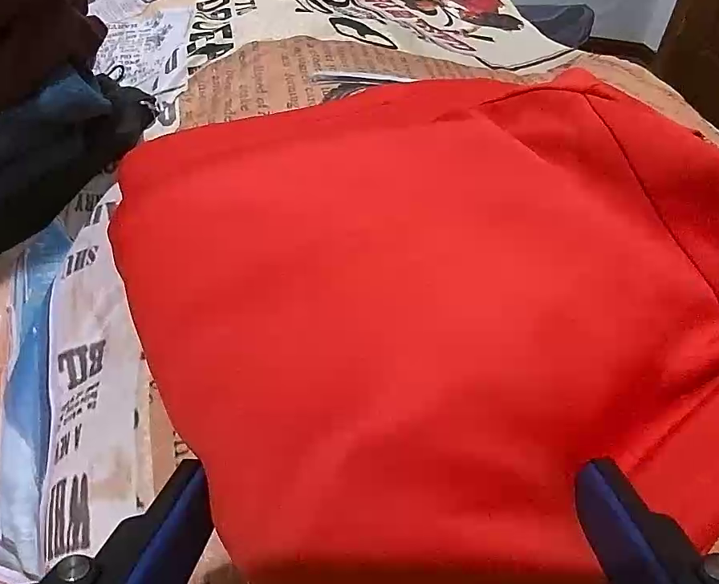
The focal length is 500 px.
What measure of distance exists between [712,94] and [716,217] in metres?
2.00

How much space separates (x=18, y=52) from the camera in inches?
7.02

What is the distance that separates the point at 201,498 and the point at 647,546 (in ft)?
0.30

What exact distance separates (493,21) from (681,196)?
0.49 m

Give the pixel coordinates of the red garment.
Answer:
(437,298)

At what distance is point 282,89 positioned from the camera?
30.5 cm

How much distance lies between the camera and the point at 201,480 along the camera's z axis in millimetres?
101

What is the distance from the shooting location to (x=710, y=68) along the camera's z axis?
1.46 metres

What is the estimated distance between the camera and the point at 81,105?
0.699 feet

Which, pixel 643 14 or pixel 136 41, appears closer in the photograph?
pixel 136 41

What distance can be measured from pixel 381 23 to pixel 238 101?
0.623 feet

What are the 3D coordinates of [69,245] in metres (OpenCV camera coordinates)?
(-0.158, -0.028, 0.235)

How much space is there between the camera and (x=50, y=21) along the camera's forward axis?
188 millimetres

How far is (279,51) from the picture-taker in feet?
1.10

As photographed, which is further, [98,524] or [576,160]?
[576,160]

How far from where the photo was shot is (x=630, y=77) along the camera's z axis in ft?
1.19

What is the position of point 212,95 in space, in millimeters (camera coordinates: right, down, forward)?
(-101, -135, 308)

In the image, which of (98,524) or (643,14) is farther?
(643,14)
